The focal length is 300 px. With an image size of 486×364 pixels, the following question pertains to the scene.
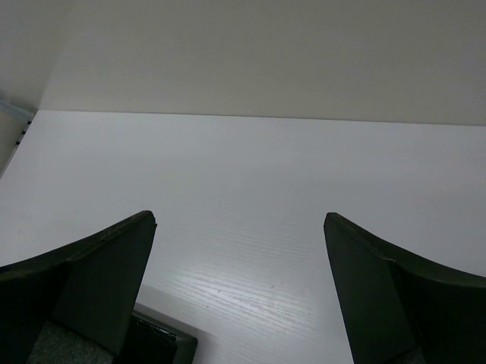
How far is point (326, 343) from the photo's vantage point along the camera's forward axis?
32.5 centimetres

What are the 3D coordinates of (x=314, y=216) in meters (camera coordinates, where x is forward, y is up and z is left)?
(0.382, -0.047, -0.083)

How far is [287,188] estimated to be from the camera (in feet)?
1.34

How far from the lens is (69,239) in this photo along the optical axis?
1.715 ft

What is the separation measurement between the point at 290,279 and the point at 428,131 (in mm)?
251

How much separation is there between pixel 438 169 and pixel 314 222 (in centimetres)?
15.8

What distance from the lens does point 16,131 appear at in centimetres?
75.6

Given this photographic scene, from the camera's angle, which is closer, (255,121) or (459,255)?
(459,255)

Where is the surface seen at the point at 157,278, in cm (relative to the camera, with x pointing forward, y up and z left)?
(42.9, -14.2, 13.3)

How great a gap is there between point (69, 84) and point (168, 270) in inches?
15.39

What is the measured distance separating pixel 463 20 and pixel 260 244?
0.31m

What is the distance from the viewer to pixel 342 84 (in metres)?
0.34

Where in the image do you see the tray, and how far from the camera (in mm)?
(156, 345), 346 mm

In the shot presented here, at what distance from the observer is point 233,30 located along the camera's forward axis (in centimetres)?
31.1

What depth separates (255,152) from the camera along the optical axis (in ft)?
1.48

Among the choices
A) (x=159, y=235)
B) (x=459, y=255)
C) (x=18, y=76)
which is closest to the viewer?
(x=459, y=255)

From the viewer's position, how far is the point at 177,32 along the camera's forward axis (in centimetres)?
33.4

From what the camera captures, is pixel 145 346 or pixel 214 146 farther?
pixel 214 146
